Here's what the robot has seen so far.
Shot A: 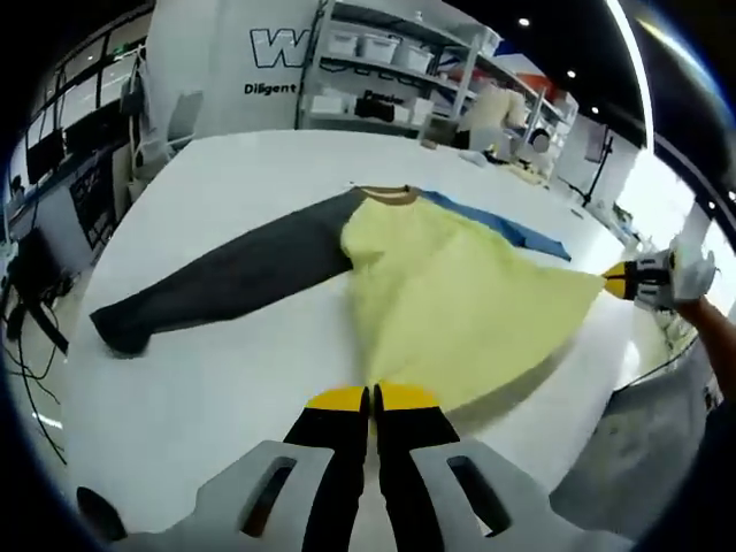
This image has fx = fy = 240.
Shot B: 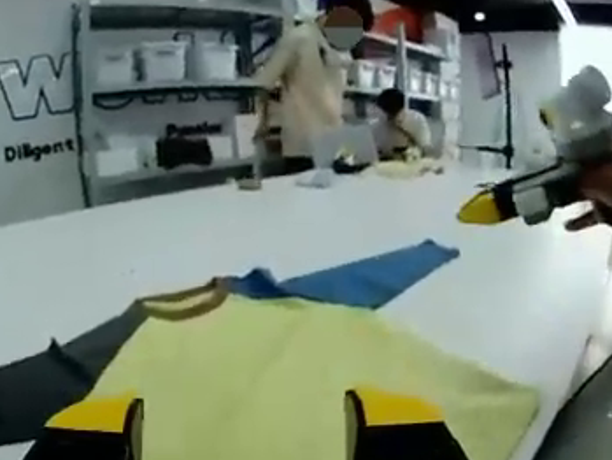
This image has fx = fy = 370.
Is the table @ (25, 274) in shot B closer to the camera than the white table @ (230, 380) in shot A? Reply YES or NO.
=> NO.
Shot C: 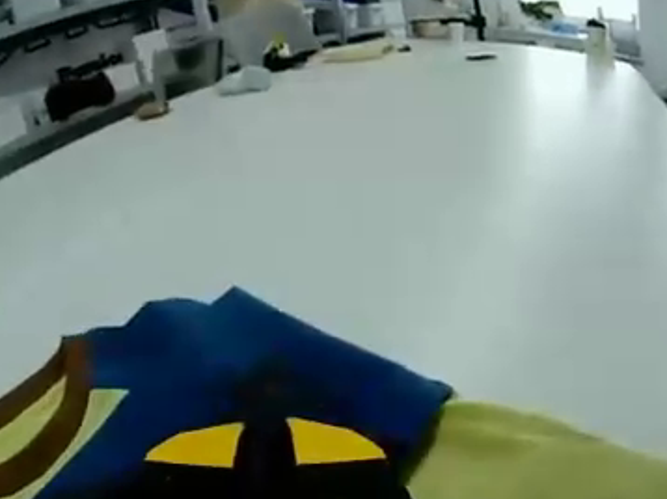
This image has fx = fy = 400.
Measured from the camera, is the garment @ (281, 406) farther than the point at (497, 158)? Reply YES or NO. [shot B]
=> NO.
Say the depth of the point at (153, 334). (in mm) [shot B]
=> Approximately 382 mm.
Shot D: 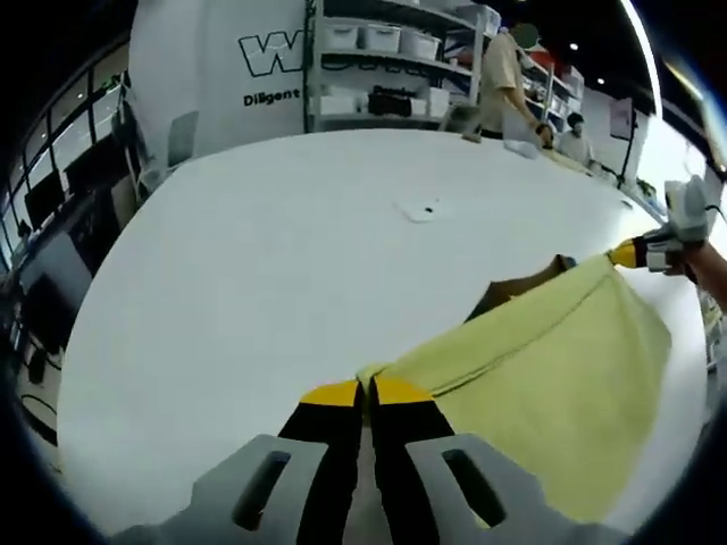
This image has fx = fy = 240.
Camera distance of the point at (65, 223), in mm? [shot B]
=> Approximately 845 mm.
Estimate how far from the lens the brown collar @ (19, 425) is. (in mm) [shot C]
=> Approximately 150 mm.
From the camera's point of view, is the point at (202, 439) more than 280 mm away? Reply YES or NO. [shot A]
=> NO.
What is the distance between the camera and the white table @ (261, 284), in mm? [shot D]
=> Approximately 180 mm.
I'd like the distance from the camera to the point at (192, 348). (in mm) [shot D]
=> Approximately 131 mm.
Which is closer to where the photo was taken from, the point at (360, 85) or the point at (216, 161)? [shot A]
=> The point at (216, 161).
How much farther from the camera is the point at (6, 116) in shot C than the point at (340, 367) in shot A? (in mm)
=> 1073 mm.
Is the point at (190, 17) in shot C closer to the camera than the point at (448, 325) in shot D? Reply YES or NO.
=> NO.
